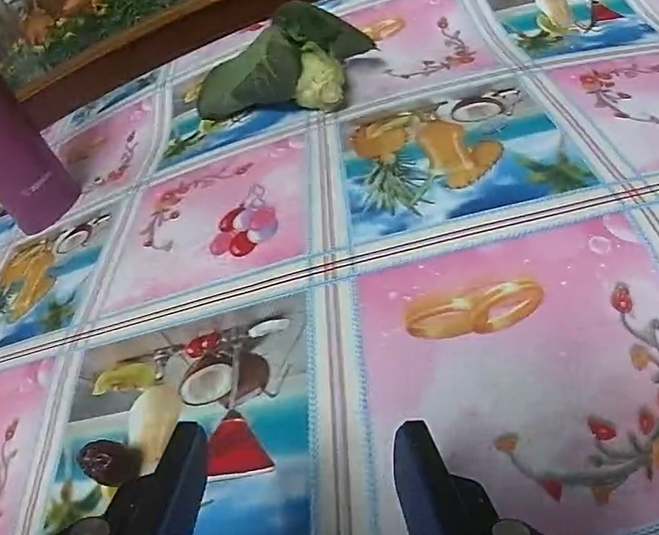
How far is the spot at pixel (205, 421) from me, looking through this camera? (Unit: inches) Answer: About 7.5in from the camera.
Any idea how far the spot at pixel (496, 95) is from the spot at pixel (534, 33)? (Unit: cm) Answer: Around 10.8cm, point to point.
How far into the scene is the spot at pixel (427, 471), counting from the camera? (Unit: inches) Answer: Roughly 3.8in.
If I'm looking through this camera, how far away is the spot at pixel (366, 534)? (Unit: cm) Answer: Estimated at 14.1cm.
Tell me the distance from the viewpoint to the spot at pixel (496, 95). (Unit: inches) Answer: Maybe 11.7in.
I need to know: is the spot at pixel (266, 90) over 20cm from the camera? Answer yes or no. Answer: yes
